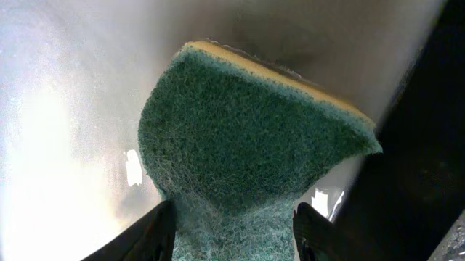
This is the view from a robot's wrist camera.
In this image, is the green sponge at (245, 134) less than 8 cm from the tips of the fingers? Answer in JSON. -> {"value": true}
